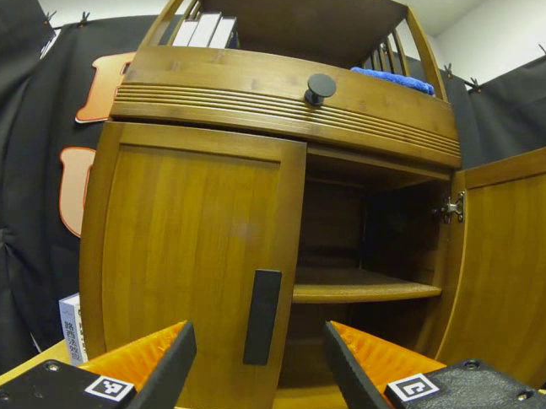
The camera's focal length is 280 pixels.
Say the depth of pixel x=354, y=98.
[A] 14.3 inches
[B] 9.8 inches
A
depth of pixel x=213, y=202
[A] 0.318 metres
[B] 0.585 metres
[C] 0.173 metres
A
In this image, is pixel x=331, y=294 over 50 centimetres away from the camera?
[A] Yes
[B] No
B
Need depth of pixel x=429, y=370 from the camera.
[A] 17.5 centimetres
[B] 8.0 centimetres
B
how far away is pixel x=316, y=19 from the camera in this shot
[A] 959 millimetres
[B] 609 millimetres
B
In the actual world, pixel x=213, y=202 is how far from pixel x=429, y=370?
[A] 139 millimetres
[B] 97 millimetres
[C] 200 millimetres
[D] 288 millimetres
D
